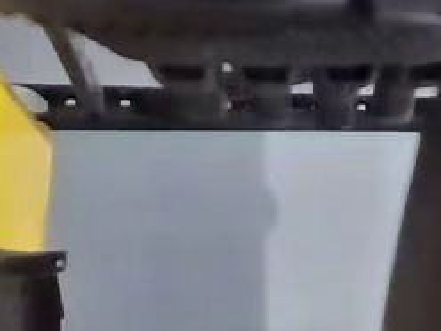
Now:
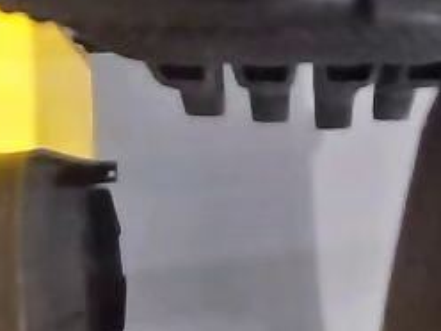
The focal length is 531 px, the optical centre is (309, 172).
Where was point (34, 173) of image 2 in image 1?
out of view
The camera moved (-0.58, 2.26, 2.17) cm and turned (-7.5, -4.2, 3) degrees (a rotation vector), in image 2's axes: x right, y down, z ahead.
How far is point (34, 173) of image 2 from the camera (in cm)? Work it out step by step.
Same point in image 1: out of view, so can't triangulate
Depth by eye: about 27.2 cm
